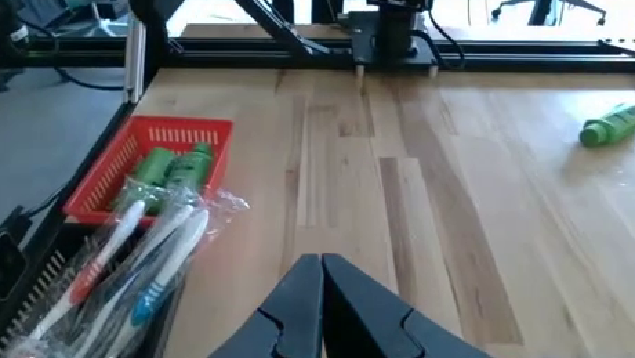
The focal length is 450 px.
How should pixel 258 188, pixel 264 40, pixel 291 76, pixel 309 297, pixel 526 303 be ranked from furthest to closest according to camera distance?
pixel 264 40 → pixel 291 76 → pixel 258 188 → pixel 526 303 → pixel 309 297

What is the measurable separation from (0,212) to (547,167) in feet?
5.834

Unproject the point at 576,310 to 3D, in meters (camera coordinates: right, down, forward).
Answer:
(0.203, 0.104, 0.363)

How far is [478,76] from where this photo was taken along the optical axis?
678 millimetres

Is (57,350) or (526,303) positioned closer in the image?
(57,350)

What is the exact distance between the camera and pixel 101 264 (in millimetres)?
299

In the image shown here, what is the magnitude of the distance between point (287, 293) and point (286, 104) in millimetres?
538

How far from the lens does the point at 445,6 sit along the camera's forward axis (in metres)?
3.422

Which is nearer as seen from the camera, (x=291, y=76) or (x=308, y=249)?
(x=308, y=249)

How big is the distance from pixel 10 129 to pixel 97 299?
2184 millimetres

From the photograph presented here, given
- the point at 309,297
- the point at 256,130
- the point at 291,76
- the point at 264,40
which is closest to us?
the point at 309,297

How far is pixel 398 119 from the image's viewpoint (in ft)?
1.906

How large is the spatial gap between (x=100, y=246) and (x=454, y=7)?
11.701ft

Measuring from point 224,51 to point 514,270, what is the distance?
52.0 centimetres

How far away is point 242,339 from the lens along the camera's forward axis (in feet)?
0.208

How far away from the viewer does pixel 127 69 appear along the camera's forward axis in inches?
23.91

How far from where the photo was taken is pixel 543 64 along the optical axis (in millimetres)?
689

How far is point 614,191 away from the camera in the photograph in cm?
48.1

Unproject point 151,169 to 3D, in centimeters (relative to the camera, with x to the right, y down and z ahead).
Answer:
(-15.7, -0.9, 40.9)

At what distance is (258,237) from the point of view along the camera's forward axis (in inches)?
16.24

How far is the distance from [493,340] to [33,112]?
2412 mm

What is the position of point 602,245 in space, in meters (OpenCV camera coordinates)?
(0.256, 0.060, 0.419)

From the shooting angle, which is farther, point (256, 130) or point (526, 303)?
point (256, 130)
